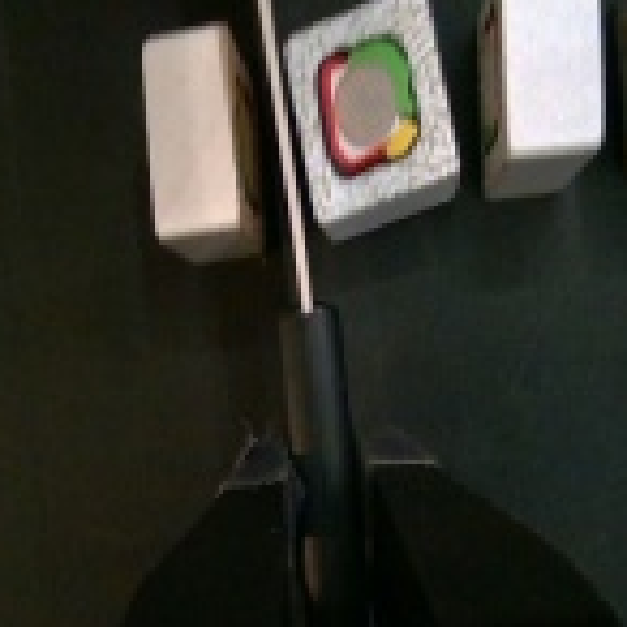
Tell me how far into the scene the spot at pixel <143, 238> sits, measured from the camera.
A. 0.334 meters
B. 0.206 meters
B
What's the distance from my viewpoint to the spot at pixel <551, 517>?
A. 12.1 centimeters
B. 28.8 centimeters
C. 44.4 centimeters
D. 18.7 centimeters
D
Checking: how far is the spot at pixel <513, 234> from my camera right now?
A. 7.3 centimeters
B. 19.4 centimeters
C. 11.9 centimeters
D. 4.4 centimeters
B
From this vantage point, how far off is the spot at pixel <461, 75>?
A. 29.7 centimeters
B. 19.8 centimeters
B
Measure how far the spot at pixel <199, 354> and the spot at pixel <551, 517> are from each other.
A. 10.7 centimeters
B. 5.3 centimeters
A
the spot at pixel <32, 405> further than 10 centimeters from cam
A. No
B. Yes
B
